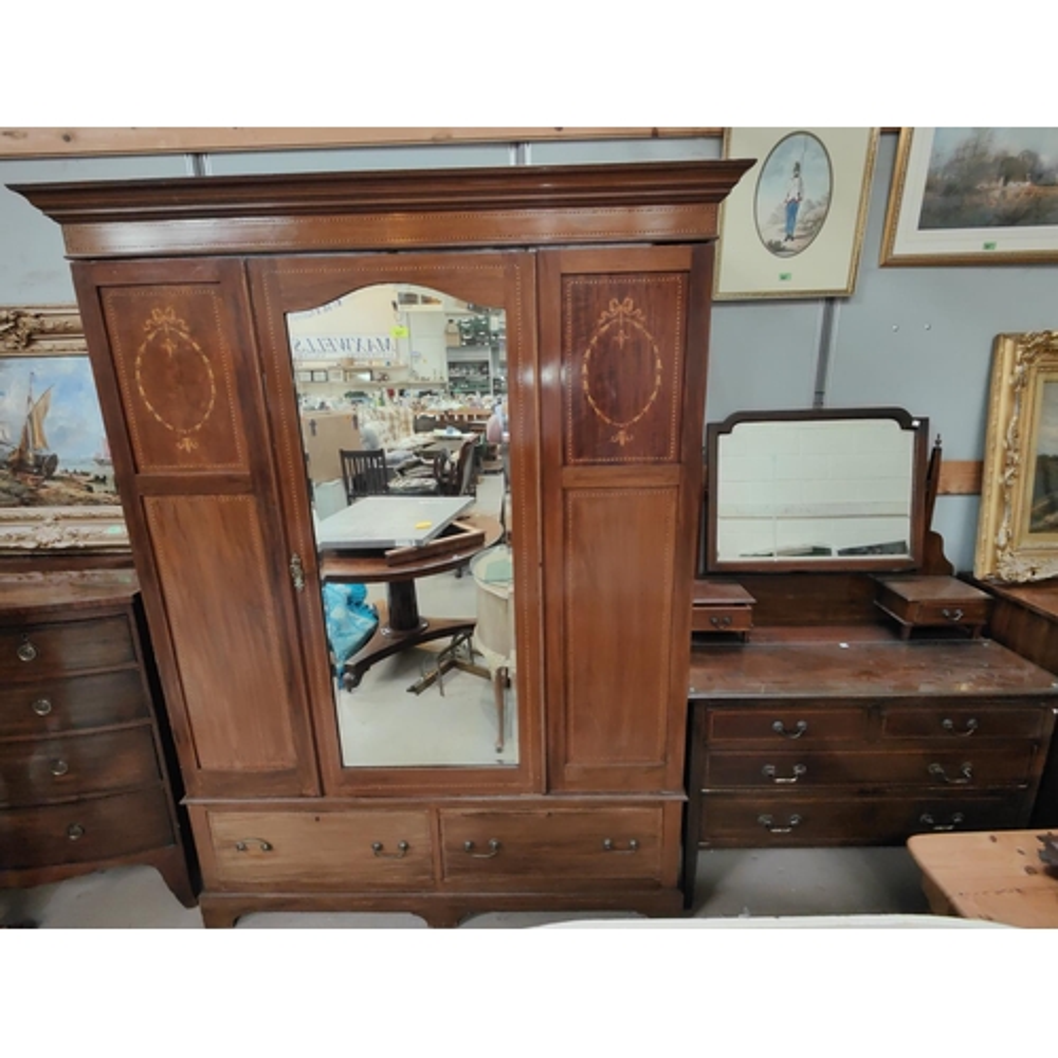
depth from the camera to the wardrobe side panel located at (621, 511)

roughly 1.71 m

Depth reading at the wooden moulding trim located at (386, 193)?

roughly 1.52 m

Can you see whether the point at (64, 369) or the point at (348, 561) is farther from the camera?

the point at (64, 369)

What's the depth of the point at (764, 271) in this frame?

roughly 2.12 m

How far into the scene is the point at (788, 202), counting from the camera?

roughly 2.06 m

